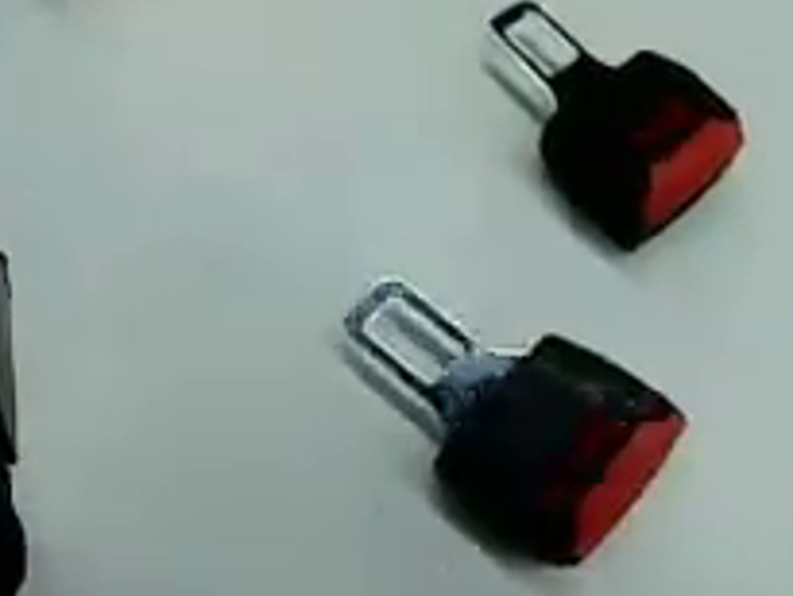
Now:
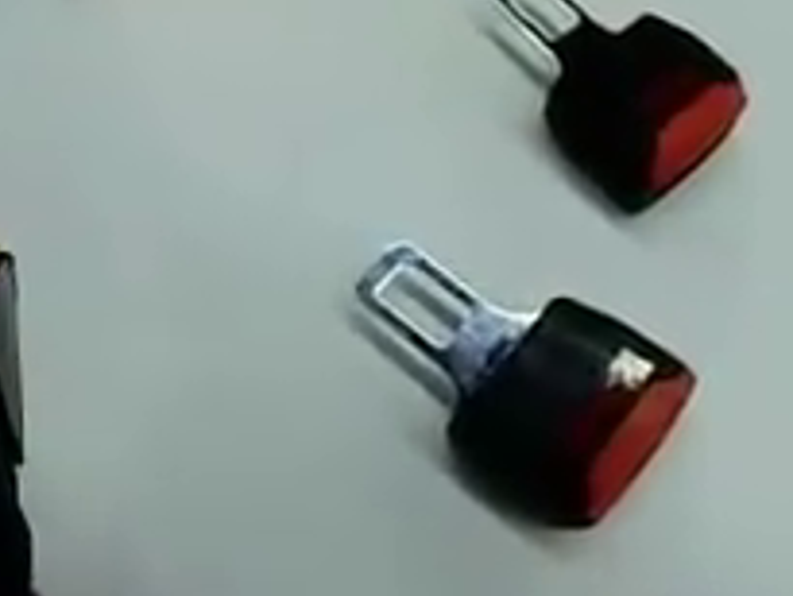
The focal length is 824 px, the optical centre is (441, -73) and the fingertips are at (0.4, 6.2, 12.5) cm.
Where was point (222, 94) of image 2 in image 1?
[218, 123]
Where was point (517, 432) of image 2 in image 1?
[504, 469]
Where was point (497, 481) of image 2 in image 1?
[483, 517]
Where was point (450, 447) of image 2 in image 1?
[437, 482]
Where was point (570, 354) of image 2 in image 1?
[560, 392]
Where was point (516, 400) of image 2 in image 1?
[504, 437]
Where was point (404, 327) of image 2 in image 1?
[393, 362]
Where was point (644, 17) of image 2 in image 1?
[642, 53]
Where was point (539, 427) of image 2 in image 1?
[527, 465]
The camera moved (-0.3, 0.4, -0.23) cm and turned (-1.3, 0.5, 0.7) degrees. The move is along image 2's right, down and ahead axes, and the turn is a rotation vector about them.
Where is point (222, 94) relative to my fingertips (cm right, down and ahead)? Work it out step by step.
In image 1: (218, 123)
Lens distortion: too large to triangulate
Depth by eye ≈ 25.4 cm
Right of the camera ≈ -7.0 cm
Down from the camera ≈ 5.4 cm
From the fingertips = (right, down, depth) − fingertips = (-7.0, 5.4, 25.4) − (0.4, 6.2, 12.5) = (-7.4, -0.8, 12.9) cm
Between the fingers? no
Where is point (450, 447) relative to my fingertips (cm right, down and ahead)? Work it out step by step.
In image 1: (437, 482)
Lens distortion: large, but it mostly cancels out here
Without the rotation = (437, 482) rotated by (1.3, -0.5, -0.7) degrees = (436, 455)
Shift in x = 436 − 450 = -14 px
Pixels from centre = 436 − 441 = -5 px
Depth = (focal length × move right − pixels from centre × move ahead) / shift = (824 × (-0.3) − (-5) × (-0.23)) / (-14) = (-247.2 − 1.15) / (-14) = -248.35 / (-14) = 17.7 cm
Right of the camera ≈ 0.2 cm
Down from the camera ≈ 13.0 cm
From the fingertips = (right, down, depth) − fingertips = (0.2, 13.0, 17.7) − (0.4, 6.2, 12.5) = (-0.2, 6.8, 5.2) cm
Between the fingers? no
